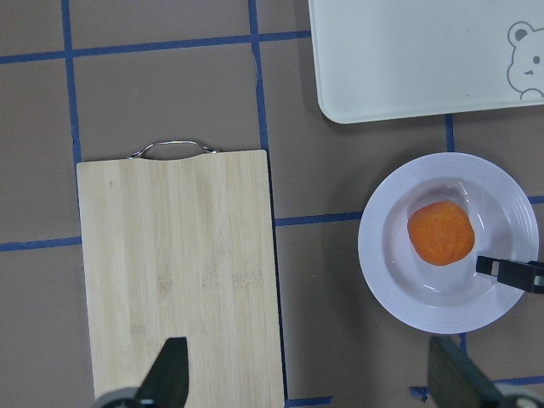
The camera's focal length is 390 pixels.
Say whether the plate at (448, 299) is left of the gripper. Yes or no?
Answer: no
Say whether the orange is left of the gripper. Yes or no?
Answer: no
In the approach direction, what's the distance between the fingertips and the orange?
Answer: That'd be 29.4 centimetres.
